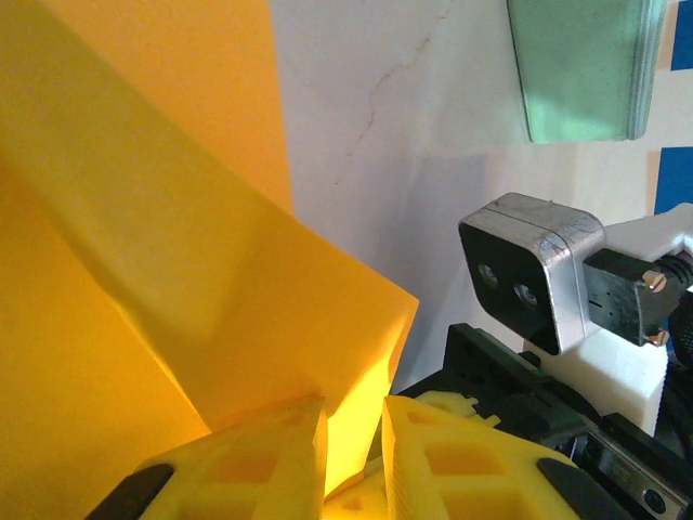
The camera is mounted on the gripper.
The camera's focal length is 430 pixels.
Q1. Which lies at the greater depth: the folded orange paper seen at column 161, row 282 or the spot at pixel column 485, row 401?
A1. spot at pixel column 485, row 401

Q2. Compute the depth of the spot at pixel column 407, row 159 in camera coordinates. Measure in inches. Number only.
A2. 7.0

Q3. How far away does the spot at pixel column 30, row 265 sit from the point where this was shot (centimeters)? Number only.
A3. 6.6

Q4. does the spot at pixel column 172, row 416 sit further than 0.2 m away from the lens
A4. No.

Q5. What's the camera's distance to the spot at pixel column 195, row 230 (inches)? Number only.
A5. 3.1

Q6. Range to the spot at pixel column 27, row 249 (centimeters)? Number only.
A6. 6.5

